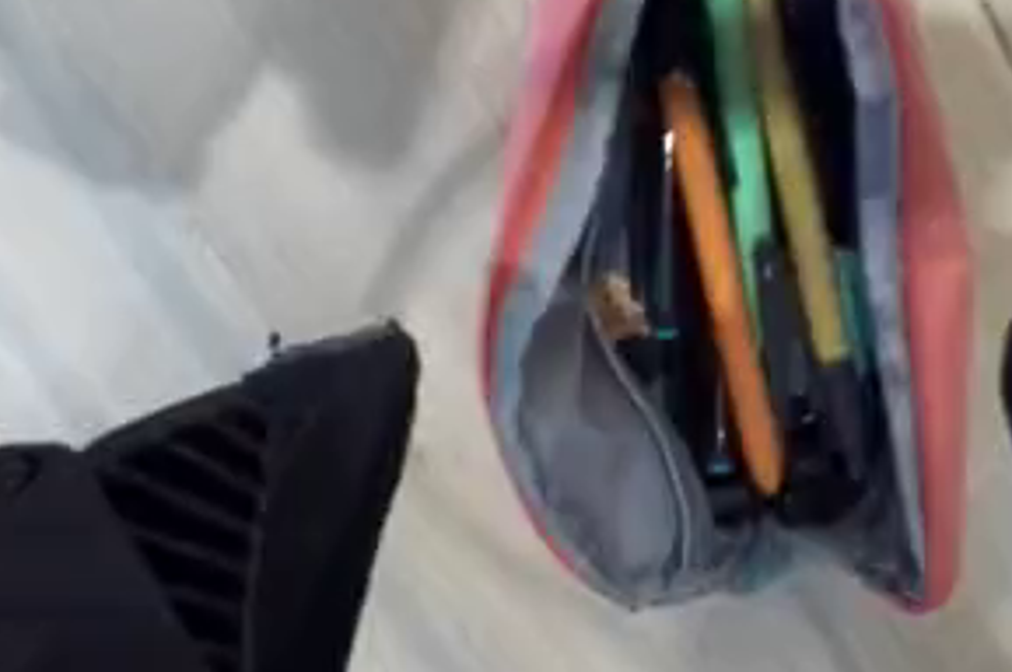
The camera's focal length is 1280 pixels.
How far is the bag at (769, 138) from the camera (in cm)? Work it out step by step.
Real size ≈ 9.5 cm
Edge pixels: (515, 135), (945, 141)
Apparent size = √((945 - 515)² + (141 - 135)²) = 430 px
Depth = focal length × real size / apparent size = 1280 × 9.5 / 430 = 28.3 cm
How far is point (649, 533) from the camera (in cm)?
30.6
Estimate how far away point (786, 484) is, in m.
0.350
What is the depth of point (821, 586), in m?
0.391
